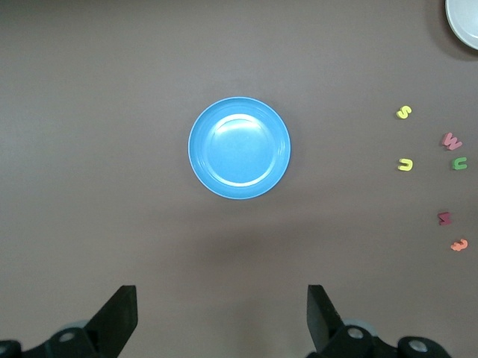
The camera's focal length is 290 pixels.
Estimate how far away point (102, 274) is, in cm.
62.8
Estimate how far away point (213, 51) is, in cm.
55.4
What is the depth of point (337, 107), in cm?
56.5
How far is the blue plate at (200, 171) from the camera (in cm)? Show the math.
Physical size ~ 19.7 cm
Opposite edges: (239, 97), (239, 199)
Apparent size = 199 - 97 = 102 px
Distance = focal length * physical size / apparent size = 290 * 19.7 / 102 = 56.0 cm
